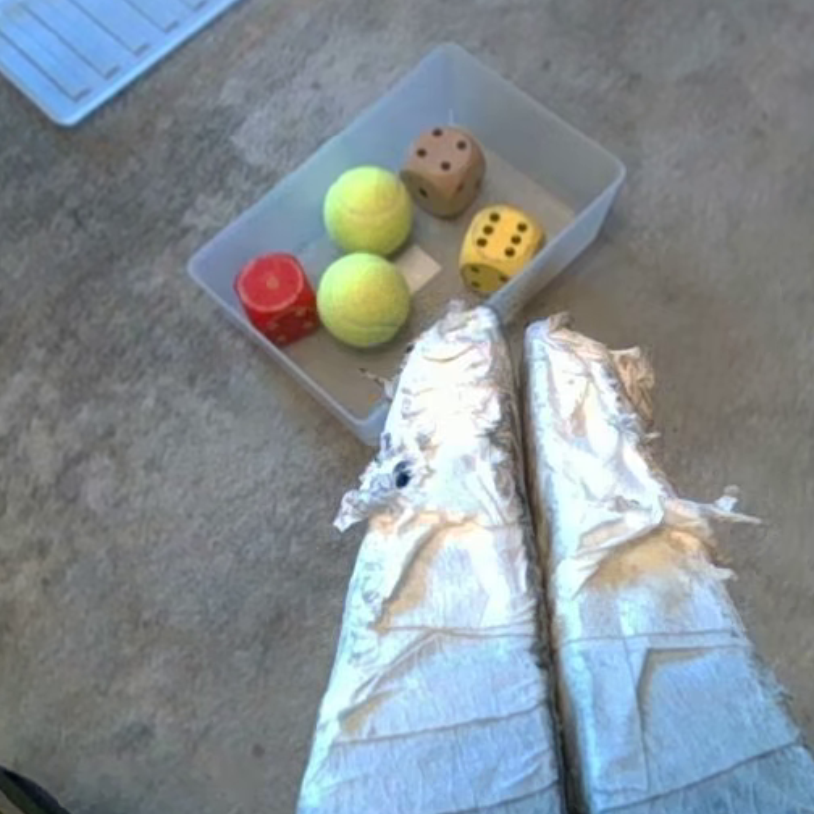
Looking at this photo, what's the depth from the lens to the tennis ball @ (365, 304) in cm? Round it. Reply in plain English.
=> About 72 centimetres from the camera.
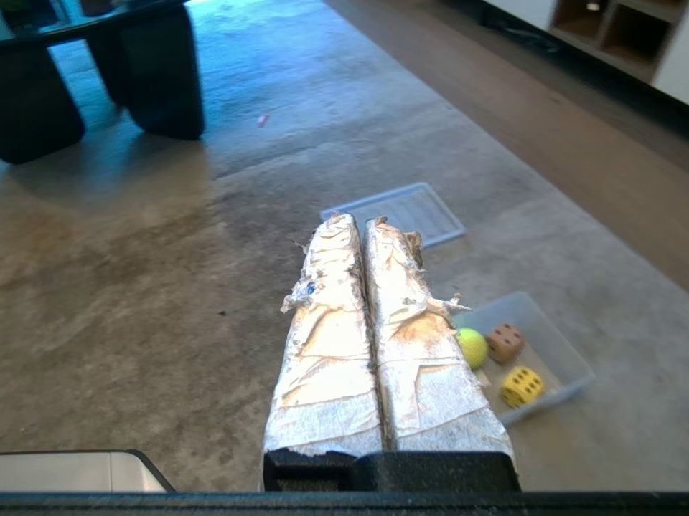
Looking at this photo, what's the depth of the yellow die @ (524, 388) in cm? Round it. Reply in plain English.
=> About 71 centimetres from the camera.
